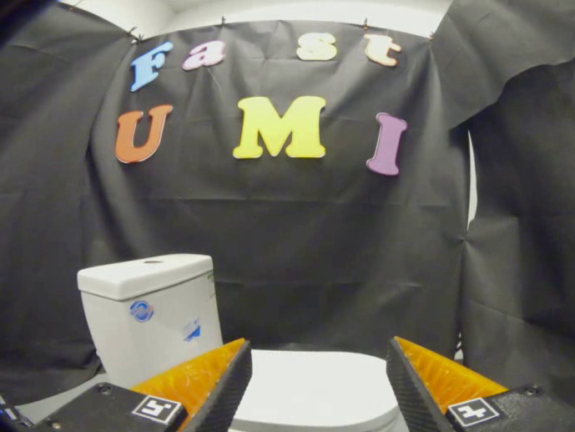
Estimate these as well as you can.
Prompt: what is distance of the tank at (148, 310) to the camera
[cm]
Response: The distance between the lens and the tank at (148, 310) is 41.1 cm.

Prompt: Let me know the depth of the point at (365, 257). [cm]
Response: The depth of the point at (365, 257) is 113.7 cm.

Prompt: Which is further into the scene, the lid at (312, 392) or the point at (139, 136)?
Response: Between the lid at (312, 392) and the point at (139, 136), the more distant from the lens is the point at (139, 136).

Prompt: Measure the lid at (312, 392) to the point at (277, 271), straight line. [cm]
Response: The distance of the lid at (312, 392) from the point at (277, 271) is about 74.4 cm.

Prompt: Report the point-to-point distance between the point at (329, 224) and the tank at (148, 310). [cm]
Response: The distance of the point at (329, 224) from the tank at (148, 310) is about 86.5 cm.

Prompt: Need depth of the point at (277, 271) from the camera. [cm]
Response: From the look of it, the point at (277, 271) is 116.5 cm from the camera.

